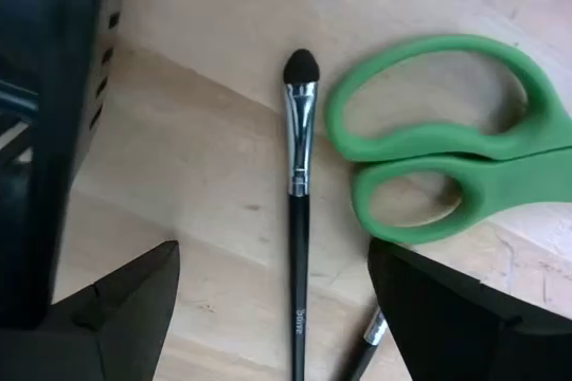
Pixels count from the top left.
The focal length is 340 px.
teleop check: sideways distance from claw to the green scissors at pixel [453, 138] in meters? Right 0.04 metres
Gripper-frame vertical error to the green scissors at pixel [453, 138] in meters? Up 0.04 metres
